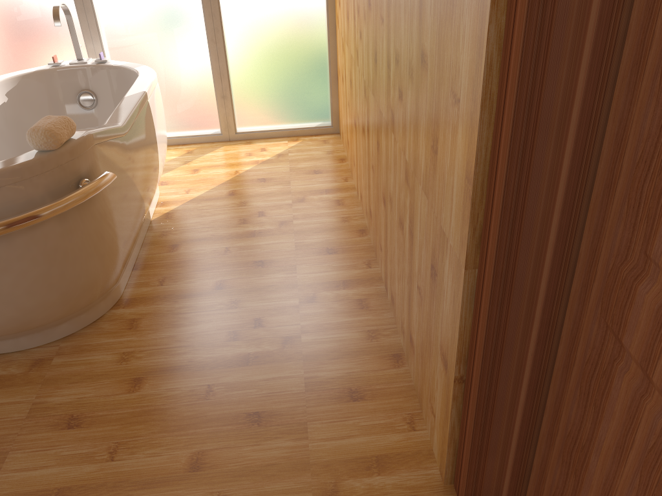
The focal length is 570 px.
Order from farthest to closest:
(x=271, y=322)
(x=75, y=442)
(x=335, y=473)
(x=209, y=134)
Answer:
(x=209, y=134), (x=271, y=322), (x=75, y=442), (x=335, y=473)

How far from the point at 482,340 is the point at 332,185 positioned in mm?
1971

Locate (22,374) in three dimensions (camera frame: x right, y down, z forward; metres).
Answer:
(-1.01, 0.41, 1.87)

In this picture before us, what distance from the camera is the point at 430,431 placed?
1566 mm

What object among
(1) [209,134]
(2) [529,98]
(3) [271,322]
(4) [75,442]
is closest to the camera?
(2) [529,98]

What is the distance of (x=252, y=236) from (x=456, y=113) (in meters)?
1.61

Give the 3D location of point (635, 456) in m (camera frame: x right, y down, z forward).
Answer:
(0.45, 0.31, 0.85)

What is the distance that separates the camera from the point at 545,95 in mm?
864

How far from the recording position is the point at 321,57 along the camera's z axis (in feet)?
11.3

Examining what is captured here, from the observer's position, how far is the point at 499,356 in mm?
1134

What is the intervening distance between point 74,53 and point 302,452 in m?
2.80

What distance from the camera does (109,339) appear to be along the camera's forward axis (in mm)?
2000

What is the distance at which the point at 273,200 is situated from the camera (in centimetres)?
287

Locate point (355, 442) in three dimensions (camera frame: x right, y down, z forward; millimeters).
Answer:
(69, 536, 1578)

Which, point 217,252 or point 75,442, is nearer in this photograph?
point 75,442

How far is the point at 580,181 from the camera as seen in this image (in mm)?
906

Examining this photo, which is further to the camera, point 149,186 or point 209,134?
point 209,134

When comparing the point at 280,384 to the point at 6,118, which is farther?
the point at 6,118

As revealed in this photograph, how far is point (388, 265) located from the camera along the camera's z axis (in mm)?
2077

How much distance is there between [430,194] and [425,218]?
91mm

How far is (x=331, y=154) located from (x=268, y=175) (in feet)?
1.45

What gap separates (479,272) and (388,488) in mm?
677

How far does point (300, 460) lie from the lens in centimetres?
154
